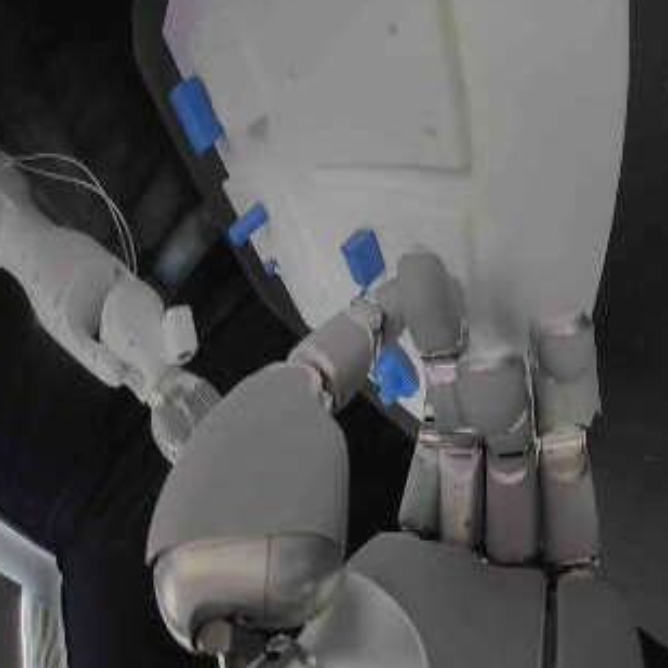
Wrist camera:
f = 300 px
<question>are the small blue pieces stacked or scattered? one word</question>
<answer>scattered</answer>
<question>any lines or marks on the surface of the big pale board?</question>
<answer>faint ridge lines and small dark specks</answer>
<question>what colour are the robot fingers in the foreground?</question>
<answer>grey</answer>
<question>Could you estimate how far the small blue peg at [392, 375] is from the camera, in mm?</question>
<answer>Approx. 242 millimetres</answer>
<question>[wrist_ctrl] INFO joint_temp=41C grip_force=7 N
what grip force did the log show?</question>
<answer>7 N</answer>
